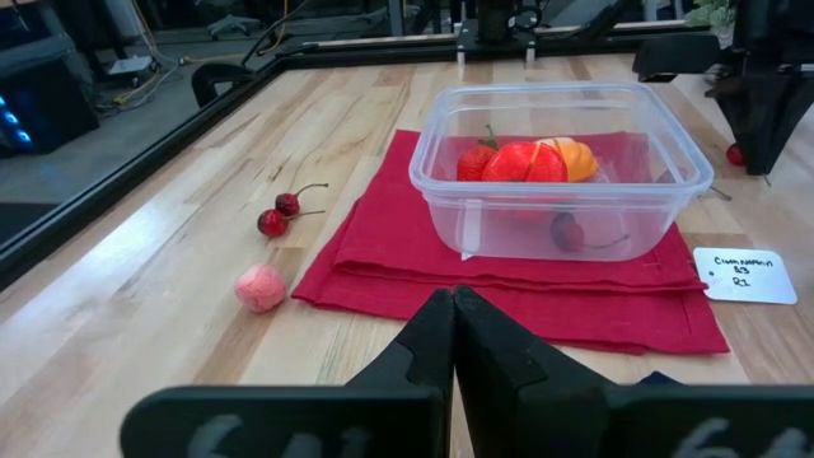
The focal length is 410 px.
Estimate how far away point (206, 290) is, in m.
0.30
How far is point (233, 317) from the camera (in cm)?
27.4
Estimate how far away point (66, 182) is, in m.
2.37
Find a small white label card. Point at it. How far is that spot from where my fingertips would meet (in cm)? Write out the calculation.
Where the fingertips would meet: pixel (449, 304), depth ≈ 11.0 cm
Small white label card: pixel (744, 274), depth ≈ 25.8 cm
Ahead = object depth - fingertip depth = 25.8 - 11.0 = 14.8 cm
Right of the fingertips ≈ 20.1 cm
Down from the fingertips ≈ 0.7 cm
Total distance = sqrt(ahead^2 + right^2 + down^2) = sqrt(14.8^2 + 20.1^2 + 0.7^2) = 25.0 cm
